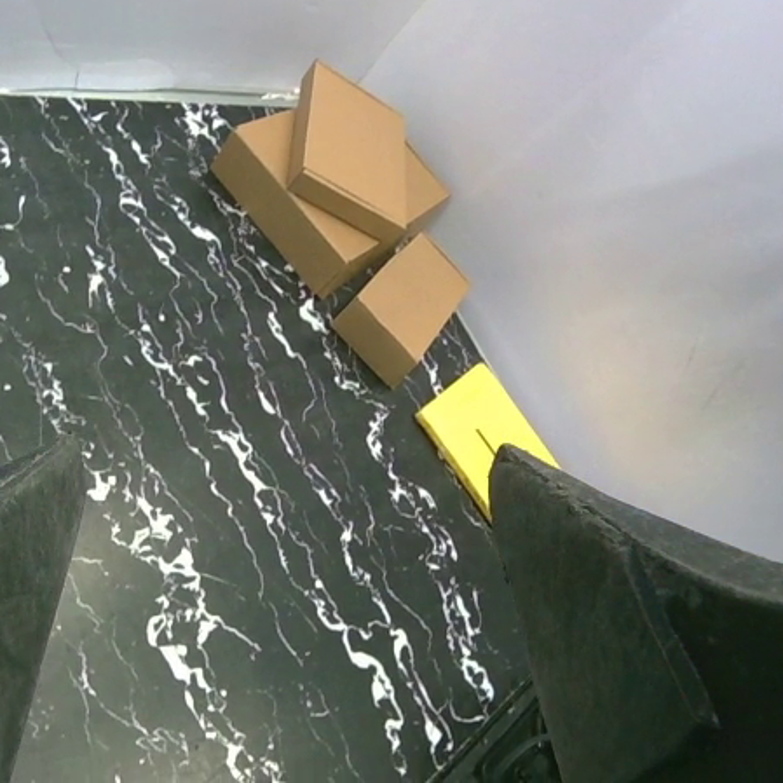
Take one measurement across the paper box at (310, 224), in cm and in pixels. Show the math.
Real span ~ 19.1 cm
Edges: (242, 126), (348, 277)
Span in pixels = sqrt((348 - 242)**2 + (277 - 126)**2) = 184 px
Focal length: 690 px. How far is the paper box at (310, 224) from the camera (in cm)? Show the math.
Depth = focal length * real span / span in pixels = 690 * 19.1 / 184 = 71.6 cm
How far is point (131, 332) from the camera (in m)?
0.589
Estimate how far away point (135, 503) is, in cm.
51.9
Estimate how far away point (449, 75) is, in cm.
86.7
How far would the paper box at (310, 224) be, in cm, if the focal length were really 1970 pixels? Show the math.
Depth = focal length * real span / span in pixels = 1970 * 19.1 / 184 = 204.5 cm
